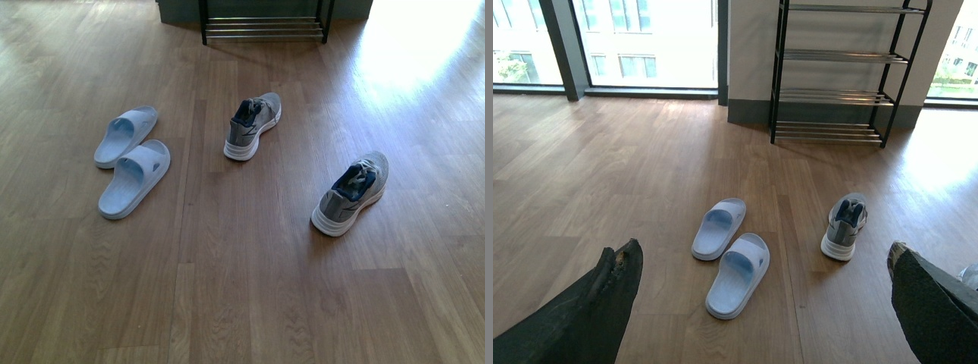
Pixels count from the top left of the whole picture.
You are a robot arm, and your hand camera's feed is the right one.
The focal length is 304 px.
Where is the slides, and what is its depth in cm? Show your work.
Position in the image: (738, 273)
Opposite edges: (713, 316), (760, 237)
Size in the image = √((760 - 713)² + (316 - 237)²) = 92 px
Physical size ≈ 21.2 cm
Depth = focal length × physical size / size in the image = 304 × 21.2 / 92 = 70.1 cm
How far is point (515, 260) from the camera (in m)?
0.733
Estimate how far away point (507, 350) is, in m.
0.056
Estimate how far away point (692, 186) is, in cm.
101.7
